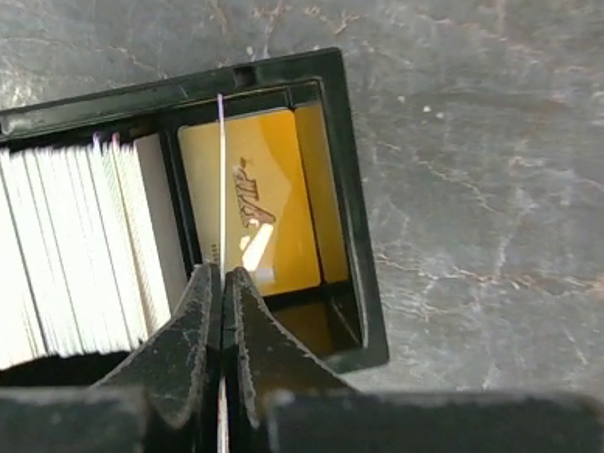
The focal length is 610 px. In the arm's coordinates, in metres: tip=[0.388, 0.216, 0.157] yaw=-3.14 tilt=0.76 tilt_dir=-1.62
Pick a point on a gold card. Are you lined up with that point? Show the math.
Gold card: at (269, 222)
Where the gripper would land if lowered straight down: (208, 208)
Error right in the image ~ 0.029 m
Error up in the image ~ -0.007 m
Image right, in the arm's axes = (cos(yaw), sin(yaw)) = (cos(-3.14), sin(-3.14)) = (-1.000, -0.002)
Image up, in the arm's axes = (-sin(yaw), cos(yaw)) = (0.002, -1.000)
Move = error right * image right + error up * image up = 0.029 * (-1.000, -0.002) + (-0.007) * (0.002, -1.000) = (-0.029, 0.007) m
Goal = tip + move = (0.388, 0.216) + (-0.029, 0.007) = (0.359, 0.223) m
Distance to move = sqrt((-0.029)**2 + 0.007**2) = 0.030 m
Lined up (within 0.02 m)? 0.030 >= 0.02, so no
